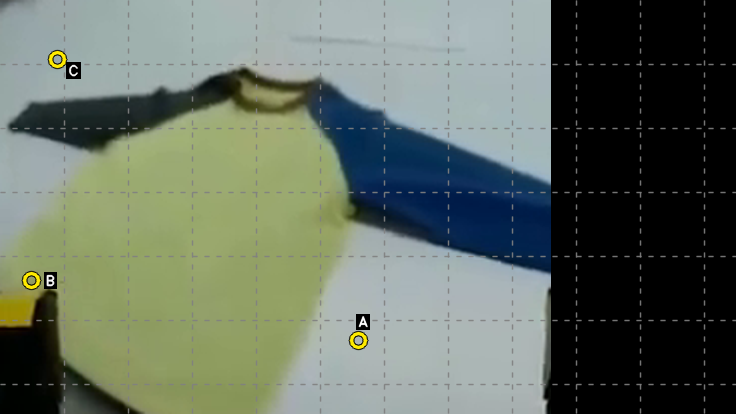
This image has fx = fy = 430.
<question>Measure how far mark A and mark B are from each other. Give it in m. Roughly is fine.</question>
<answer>0.35 m</answer>
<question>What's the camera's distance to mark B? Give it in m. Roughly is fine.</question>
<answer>0.43 m</answer>
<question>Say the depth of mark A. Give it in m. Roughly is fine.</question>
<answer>0.32 m</answer>
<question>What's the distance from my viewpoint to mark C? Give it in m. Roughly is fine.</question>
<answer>0.87 m</answer>
